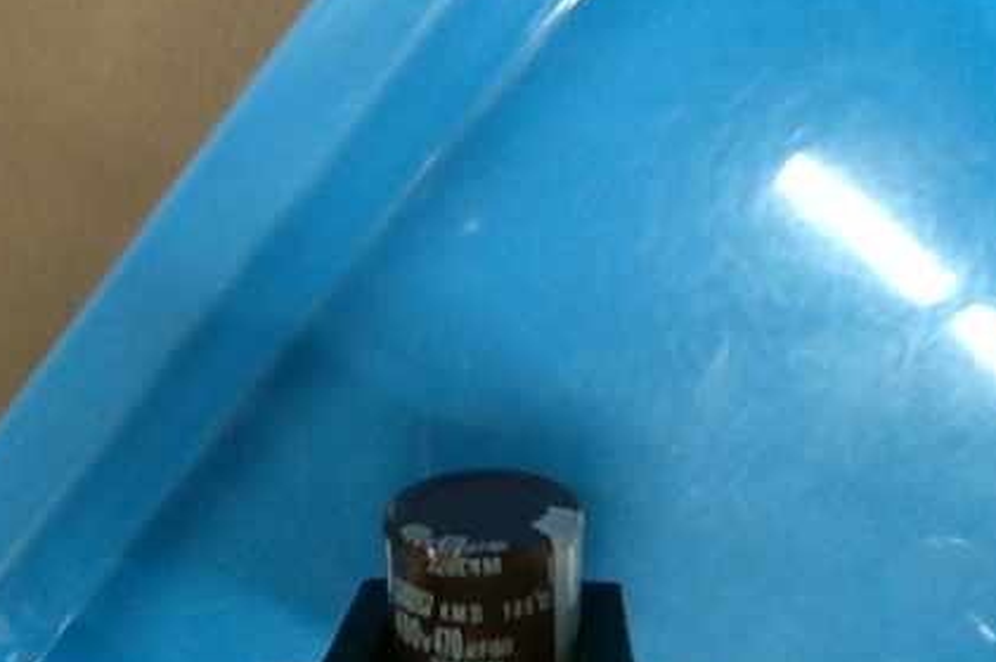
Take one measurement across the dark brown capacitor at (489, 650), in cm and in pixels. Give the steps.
Physical size ≈ 2.6 cm
Edges: (396, 650), (576, 650)
Size in pixels = 576 - 396 = 180 px
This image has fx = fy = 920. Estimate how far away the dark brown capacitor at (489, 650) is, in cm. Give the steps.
Depth = focal length * physical size / size in pixels = 920 * 2.6 / 180 = 13.3 cm
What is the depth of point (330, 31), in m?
0.112
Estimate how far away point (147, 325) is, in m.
0.121
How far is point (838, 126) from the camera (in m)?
0.147
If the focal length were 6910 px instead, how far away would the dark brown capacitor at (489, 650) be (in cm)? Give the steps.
Depth = focal length * physical size / size in pixels = 6910 * 2.6 / 180 = 99.8 cm
